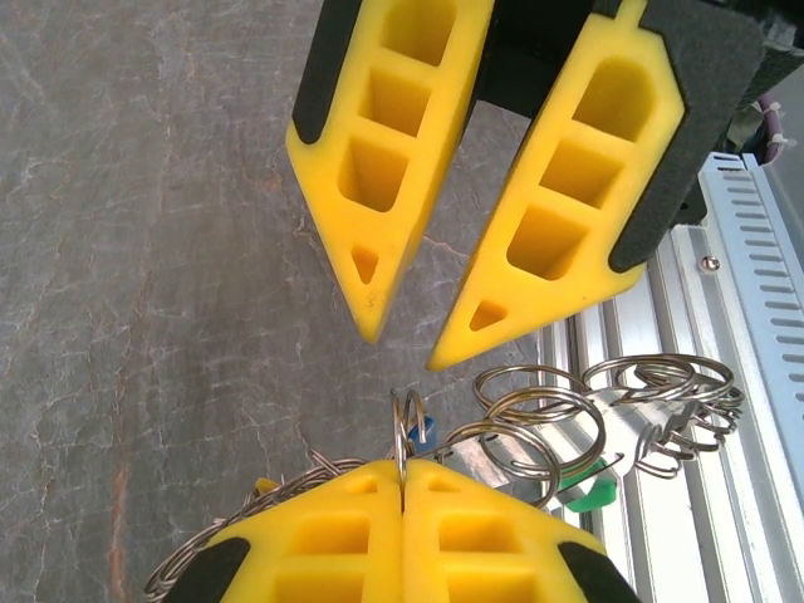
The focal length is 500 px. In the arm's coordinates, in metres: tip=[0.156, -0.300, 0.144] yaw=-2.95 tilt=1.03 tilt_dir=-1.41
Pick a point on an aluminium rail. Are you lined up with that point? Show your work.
Aluminium rail: pixel (741, 253)
Going straight down, the gripper lands at: (396, 560)
Error right in the picture ≈ 0.205 m
Error up in the picture ≈ 0.160 m
Picture right, in the arm's axes = (cos(yaw), sin(yaw)) = (cos(-2.95), sin(-2.95)) = (-0.982, -0.190)
Picture up, in the arm's axes = (-sin(yaw), cos(yaw)) = (0.190, -0.982)
Move = error right × picture right + error up × picture up = 0.205 × (-0.982, -0.190) + 0.160 × (0.190, -0.982) = (-0.171, -0.196) m
New position = tip + move = (0.156, -0.300) + (-0.171, -0.196) = (-0.015, -0.496) m
Distance to move = √((-0.171)² + (-0.196)²) = 0.260 m
Lined up (within 0.02 m)? 0.260 ≥ 0.02, so no
